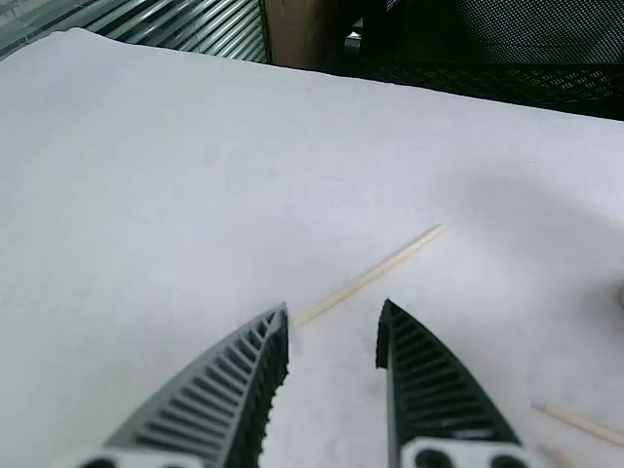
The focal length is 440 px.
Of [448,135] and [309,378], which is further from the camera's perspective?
[448,135]

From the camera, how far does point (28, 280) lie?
0.255m

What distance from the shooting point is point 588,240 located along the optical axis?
275 mm

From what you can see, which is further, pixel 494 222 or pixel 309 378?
pixel 494 222

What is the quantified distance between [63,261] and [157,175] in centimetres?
8.6

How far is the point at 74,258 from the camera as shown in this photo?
265 mm

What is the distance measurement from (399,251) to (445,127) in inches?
5.41

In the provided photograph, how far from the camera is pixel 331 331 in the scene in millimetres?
235

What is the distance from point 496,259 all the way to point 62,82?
0.377 m

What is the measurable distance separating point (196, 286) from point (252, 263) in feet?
0.113

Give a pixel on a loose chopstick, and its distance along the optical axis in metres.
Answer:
[370,277], 0.256 metres

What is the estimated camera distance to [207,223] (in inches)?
11.19

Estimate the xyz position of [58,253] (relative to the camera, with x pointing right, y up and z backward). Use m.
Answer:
(-0.146, -0.015, -0.268)

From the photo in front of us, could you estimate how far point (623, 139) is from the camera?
0.339 m

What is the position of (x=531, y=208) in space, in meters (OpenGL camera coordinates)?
(0.150, 0.014, -0.292)

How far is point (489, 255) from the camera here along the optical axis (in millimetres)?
268

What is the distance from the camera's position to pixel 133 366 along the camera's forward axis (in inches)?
8.82
